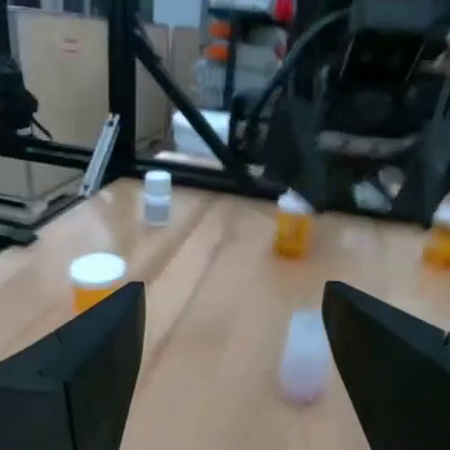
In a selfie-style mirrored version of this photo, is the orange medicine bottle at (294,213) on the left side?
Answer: Yes.
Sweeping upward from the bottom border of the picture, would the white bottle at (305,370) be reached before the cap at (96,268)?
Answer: Yes.
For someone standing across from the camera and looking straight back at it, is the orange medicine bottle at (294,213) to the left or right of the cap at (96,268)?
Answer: Left.
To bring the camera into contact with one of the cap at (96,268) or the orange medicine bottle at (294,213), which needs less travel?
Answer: The cap.
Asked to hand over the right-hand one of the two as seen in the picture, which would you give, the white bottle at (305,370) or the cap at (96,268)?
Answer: The white bottle.
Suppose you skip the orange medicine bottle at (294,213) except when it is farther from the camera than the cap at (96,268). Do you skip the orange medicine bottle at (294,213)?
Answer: No.
